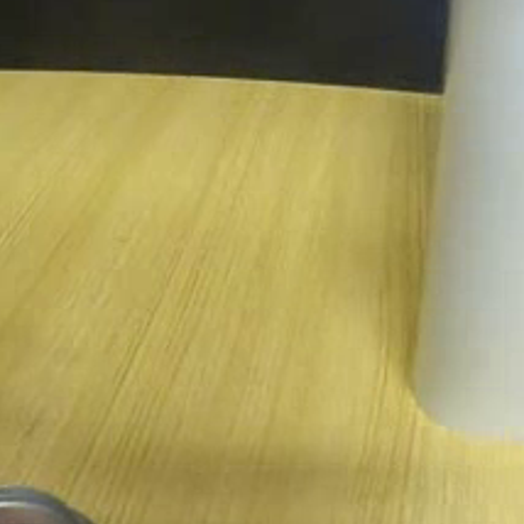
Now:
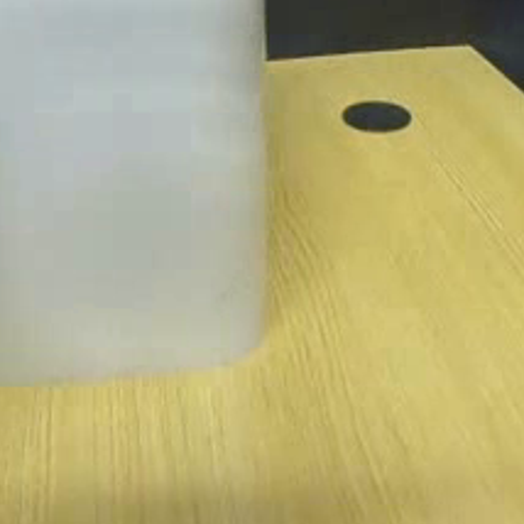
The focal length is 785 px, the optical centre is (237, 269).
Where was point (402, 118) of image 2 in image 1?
out of view
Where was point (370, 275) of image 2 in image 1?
out of view
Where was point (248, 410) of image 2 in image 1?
out of view
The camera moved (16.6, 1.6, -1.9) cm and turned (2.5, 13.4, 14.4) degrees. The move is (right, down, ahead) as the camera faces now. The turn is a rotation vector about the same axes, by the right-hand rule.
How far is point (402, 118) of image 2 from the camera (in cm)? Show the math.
Same point in image 1: out of view, so can't triangulate
Estimated depth ≈ 55.2 cm
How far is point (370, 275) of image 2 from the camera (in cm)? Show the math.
Same point in image 1: out of view, so can't triangulate
Estimated depth ≈ 41.3 cm
